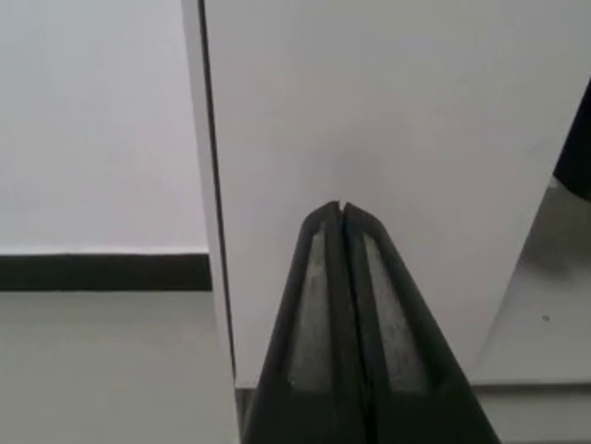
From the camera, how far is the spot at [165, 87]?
The depth is 63.5 centimetres.
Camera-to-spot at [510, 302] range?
It's about 64.8 centimetres away.
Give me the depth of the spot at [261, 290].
Looks like 45.0 centimetres.
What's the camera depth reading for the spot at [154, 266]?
Estimated at 79.2 centimetres.
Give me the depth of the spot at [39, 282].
Somewhere near 80.3 centimetres.
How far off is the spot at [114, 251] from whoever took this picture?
Its depth is about 78.2 centimetres.
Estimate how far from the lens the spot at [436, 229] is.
About 42.4 centimetres.
